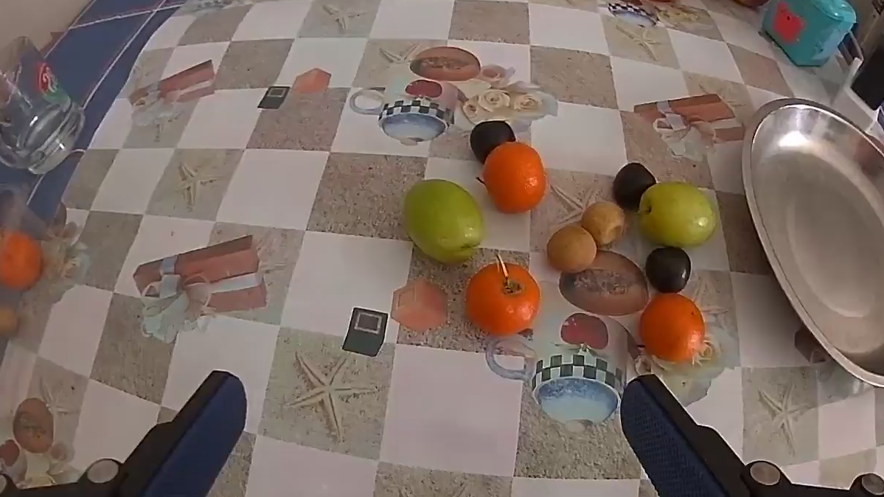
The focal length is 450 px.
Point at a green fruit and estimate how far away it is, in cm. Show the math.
Pixel: (444, 220)
Edge pixels: (442, 180), (442, 262)
Size in the image = 262 - 180 = 82 px
Real size ≈ 4.4 cm
Depth = focal length × real size / size in the image = 450 × 4.4 / 82 = 24.1 cm
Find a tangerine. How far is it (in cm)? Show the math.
Pixel: (514, 170)
Edge pixels: (500, 144), (528, 210)
Size in the image = √((528 - 500)² + (210 - 144)²) = 72 px
Real size ≈ 4.0 cm
Depth = focal length × real size / size in the image = 450 × 4.0 / 72 = 25.0 cm
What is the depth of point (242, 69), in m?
0.34
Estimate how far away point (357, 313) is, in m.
0.24
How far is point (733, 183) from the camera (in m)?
0.27
